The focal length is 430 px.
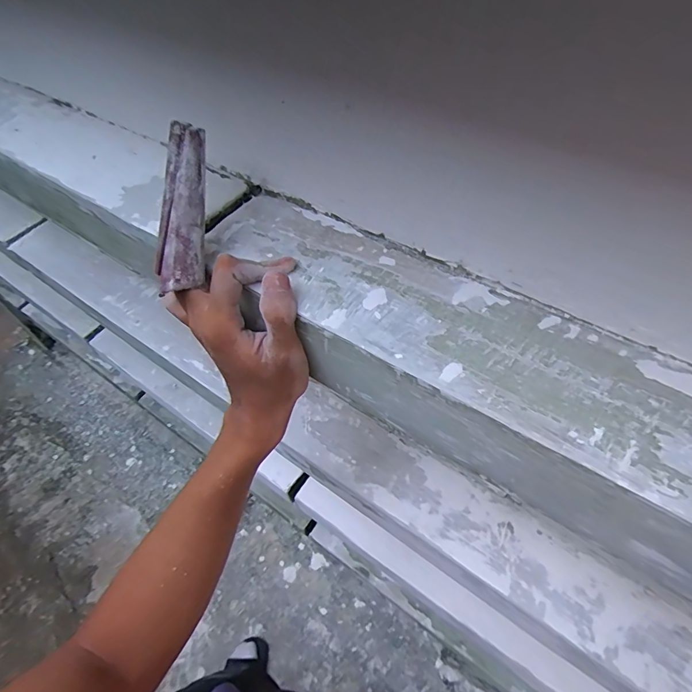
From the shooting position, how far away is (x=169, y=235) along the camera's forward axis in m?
0.278

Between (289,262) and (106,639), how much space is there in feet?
1.027

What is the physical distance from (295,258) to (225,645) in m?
1.400

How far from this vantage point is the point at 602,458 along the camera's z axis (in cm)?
20.5

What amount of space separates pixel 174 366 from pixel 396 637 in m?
1.148

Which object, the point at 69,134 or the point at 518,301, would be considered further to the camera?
the point at 69,134

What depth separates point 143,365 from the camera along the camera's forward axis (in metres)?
0.950

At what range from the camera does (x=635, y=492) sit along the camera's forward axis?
7.71 inches

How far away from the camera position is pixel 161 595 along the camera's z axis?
32.7 cm

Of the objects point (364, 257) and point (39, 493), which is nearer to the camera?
point (364, 257)

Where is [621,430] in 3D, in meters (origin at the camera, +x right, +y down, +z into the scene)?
(0.136, 0.042, 0.213)

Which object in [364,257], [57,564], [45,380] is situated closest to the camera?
[364,257]

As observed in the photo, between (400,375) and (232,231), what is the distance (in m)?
0.170

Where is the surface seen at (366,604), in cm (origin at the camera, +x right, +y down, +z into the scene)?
(6.3, 79.8, 133.0)

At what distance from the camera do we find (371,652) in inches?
49.81

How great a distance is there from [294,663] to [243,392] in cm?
130.9

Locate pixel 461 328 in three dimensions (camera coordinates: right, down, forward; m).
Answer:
(0.069, -0.010, 0.256)

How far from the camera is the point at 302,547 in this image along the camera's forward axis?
4.732 ft

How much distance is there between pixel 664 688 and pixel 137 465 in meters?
1.635

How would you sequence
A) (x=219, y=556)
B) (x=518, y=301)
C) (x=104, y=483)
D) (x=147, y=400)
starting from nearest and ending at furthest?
(x=518, y=301) < (x=219, y=556) < (x=147, y=400) < (x=104, y=483)

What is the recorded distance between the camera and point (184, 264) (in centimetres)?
27.8

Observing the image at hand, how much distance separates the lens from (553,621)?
40.2cm

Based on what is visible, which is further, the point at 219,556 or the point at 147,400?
the point at 147,400
